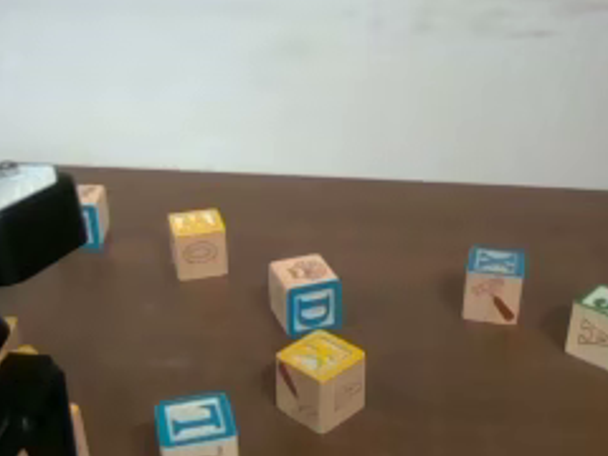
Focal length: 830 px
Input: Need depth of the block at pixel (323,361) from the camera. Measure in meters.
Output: 0.369
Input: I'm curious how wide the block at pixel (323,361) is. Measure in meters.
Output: 0.039
